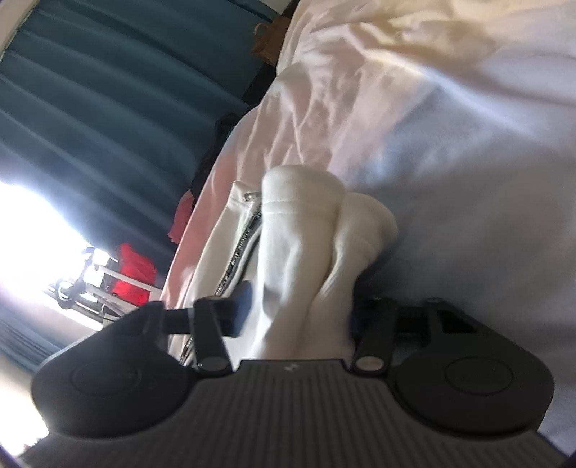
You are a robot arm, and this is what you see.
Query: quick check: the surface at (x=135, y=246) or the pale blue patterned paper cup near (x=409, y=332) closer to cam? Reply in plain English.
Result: No pale blue patterned paper cup in view, so I can't say.
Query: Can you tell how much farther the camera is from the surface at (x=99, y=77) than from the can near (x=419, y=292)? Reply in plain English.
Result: I don't see a can.
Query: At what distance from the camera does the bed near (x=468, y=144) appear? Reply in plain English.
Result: In this image, the depth of the bed near (x=468, y=144) is roughly 0.124 m.
